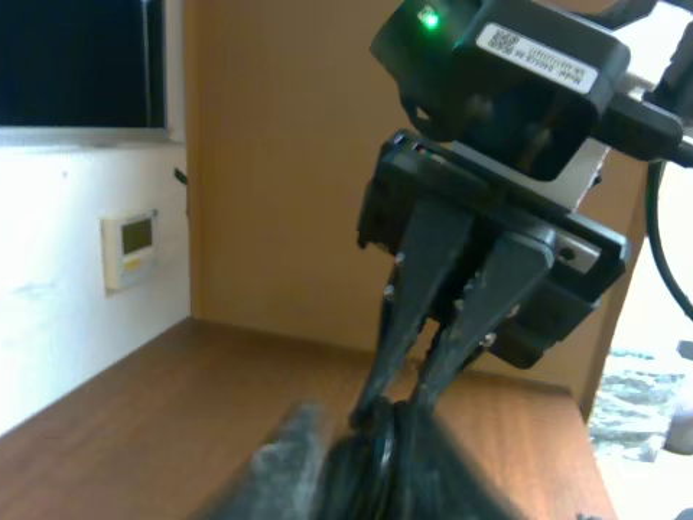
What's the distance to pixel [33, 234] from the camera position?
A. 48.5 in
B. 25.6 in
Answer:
B
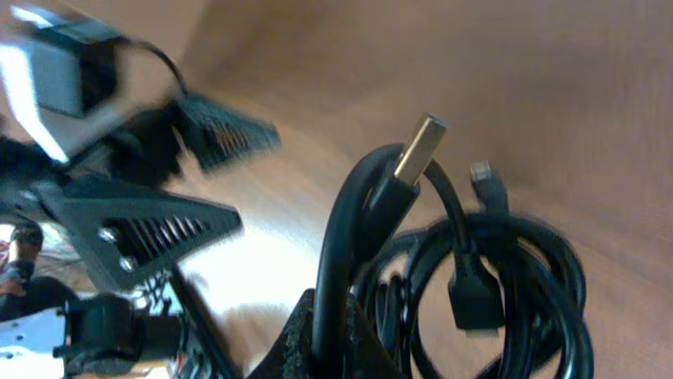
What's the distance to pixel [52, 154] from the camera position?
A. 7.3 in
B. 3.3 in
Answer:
A
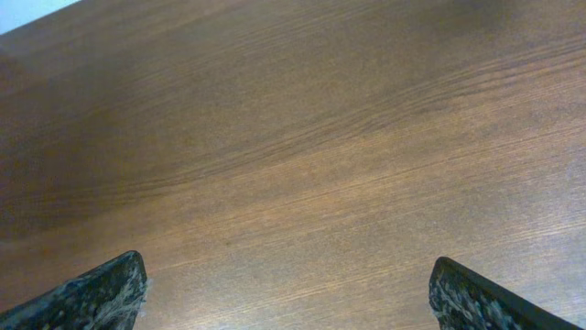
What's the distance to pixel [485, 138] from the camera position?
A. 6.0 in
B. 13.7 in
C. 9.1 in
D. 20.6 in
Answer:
B
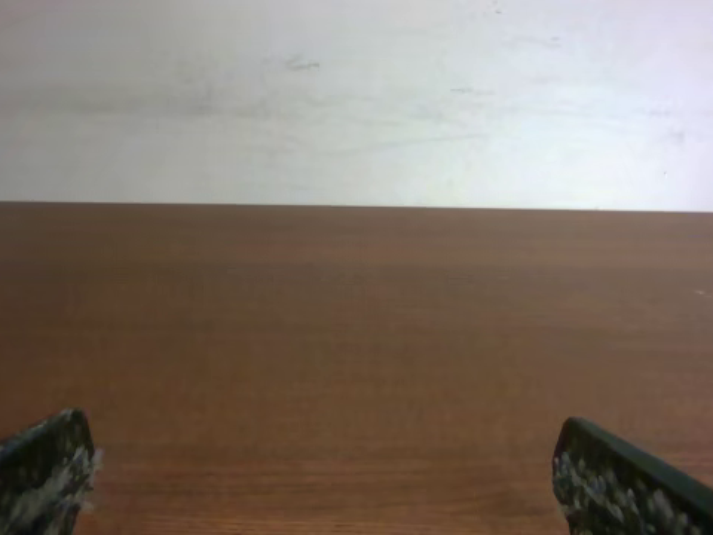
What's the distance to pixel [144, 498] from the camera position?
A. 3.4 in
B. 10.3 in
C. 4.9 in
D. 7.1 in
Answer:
B
